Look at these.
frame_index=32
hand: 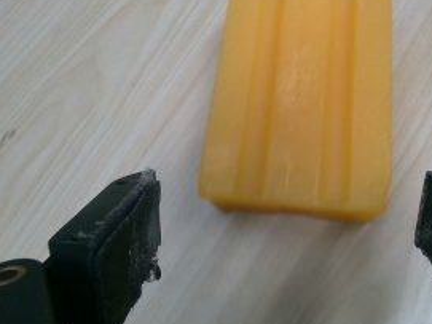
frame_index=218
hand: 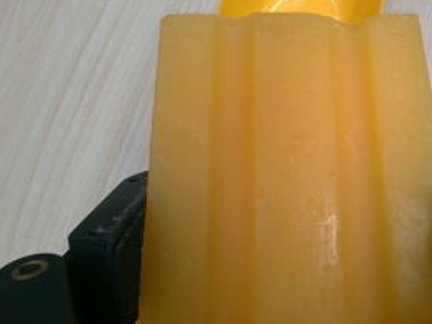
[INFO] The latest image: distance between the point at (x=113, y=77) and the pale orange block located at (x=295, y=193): 8.0 inches.
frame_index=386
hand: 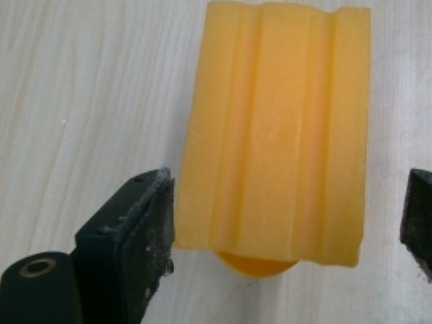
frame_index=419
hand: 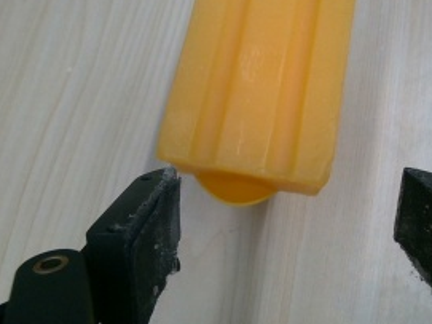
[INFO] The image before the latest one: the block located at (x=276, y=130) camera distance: 5.2 inches.
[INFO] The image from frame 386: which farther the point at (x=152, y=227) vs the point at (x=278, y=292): The point at (x=278, y=292).
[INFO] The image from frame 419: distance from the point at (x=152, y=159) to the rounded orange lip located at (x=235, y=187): 3.8 inches.
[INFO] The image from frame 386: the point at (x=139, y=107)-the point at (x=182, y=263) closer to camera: The point at (x=182, y=263).
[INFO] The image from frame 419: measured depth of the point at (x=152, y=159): 9.3 inches.
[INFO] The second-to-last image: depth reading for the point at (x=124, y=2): 10.7 inches.
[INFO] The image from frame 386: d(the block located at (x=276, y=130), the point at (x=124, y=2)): 7.9 inches.
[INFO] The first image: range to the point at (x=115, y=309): 2.9 inches.
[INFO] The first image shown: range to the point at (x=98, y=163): 7.1 inches.
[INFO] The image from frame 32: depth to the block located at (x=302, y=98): 5.2 inches.
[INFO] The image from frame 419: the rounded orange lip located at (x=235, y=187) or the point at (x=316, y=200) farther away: The point at (x=316, y=200).
